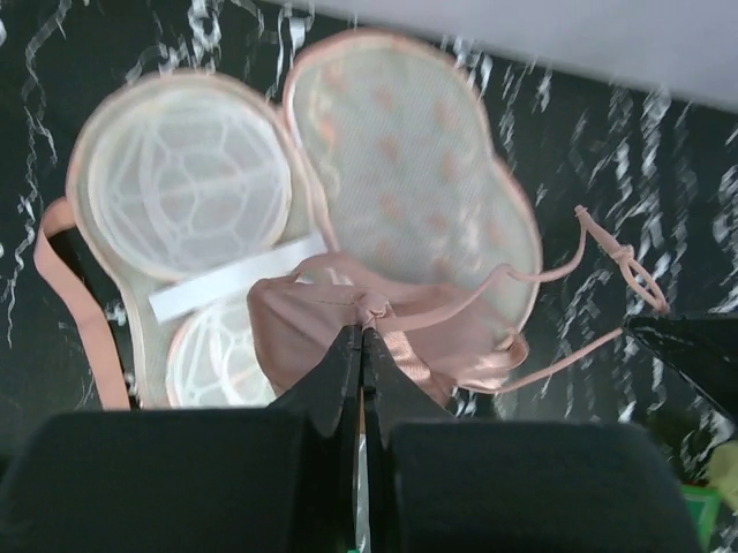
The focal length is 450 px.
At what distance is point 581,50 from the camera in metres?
0.41

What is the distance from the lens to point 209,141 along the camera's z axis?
0.36 meters

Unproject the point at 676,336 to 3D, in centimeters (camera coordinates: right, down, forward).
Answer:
(18.5, 3.4, 26.9)

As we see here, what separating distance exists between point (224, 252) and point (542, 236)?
297 mm

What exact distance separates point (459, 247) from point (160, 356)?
0.885ft

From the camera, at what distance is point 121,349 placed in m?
0.35

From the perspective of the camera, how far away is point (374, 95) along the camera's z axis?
1.307 ft

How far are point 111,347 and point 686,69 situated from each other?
0.57m

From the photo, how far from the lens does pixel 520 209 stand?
1.403 feet

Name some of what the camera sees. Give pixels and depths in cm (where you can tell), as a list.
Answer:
- bra (301, 328)
- bag (405, 173): 40.6 cm

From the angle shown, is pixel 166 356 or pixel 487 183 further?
pixel 487 183

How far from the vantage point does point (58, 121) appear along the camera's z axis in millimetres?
345

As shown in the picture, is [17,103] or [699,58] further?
[699,58]

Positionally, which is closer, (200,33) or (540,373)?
(200,33)

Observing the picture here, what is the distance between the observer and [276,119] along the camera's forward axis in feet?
1.18

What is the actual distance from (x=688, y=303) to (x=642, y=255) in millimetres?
78

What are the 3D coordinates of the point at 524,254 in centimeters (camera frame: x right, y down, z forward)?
(14.7, -2.6, 42.9)

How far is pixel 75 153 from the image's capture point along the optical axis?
327 millimetres
